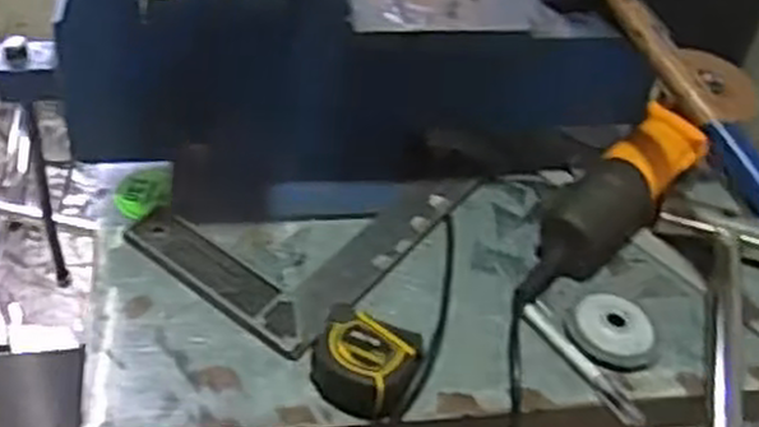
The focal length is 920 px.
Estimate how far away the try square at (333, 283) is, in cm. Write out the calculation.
Edge pixels: (129, 225), (479, 188)
True span ≈ 31.7 cm
Span in the image = sqrt((479 - 129)^2 + (225 - 188)^2) = 352 px
Distance = focal length * true span / span in the image = 920 * 31.7 / 352 = 82.9 cm
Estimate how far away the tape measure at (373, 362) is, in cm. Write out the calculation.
Edge pixels: (312, 346), (410, 385)
True span ≈ 7.8 cm
Span in the image = sqrt((410 - 312)^2 + (385 - 346)^2) = 105 px
Distance = focal length * true span / span in the image = 920 * 7.8 / 105 = 68.3 cm
